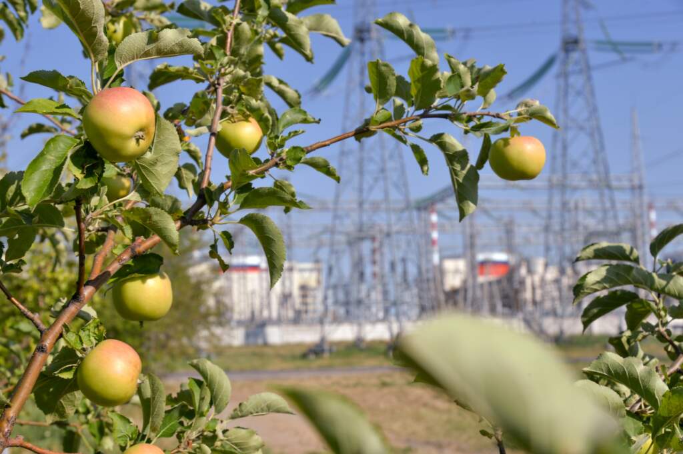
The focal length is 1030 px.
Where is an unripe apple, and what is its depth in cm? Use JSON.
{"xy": [119, 123], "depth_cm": 93.8}
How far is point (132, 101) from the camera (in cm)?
94.3
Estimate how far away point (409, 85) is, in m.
1.039
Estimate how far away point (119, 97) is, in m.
0.943
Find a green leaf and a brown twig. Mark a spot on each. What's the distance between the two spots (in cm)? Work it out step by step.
Green leaf: at (155, 46), depth ≈ 97.6 cm
Brown twig: at (81, 247), depth ≈ 95.9 cm
Gap in the image plane ≈ 20.2 cm
Depth gap = 97.6 − 95.9 = 1.7 cm
Distance = √(gap in the image plane² + depth gap²) = √(20.2² + 1.7²) = 20.3 cm
